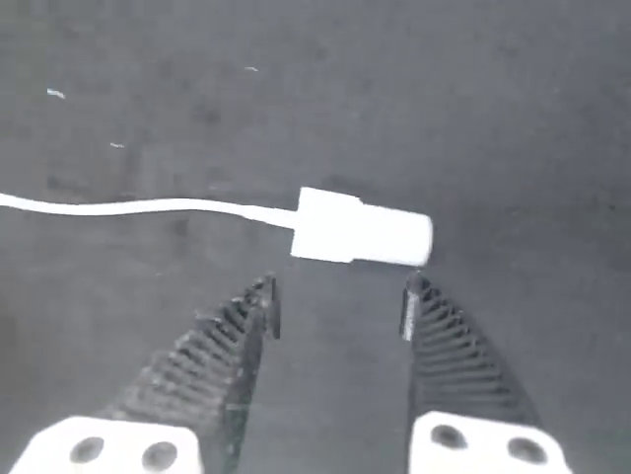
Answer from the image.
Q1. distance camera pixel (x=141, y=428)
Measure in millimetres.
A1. 77

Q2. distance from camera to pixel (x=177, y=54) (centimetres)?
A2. 14.3

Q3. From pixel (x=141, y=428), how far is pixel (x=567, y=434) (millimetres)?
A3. 168

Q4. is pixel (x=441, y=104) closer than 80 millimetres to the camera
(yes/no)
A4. No

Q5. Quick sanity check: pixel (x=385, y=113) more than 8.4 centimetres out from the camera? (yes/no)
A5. Yes

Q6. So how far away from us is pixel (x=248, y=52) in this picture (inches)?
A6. 5.6

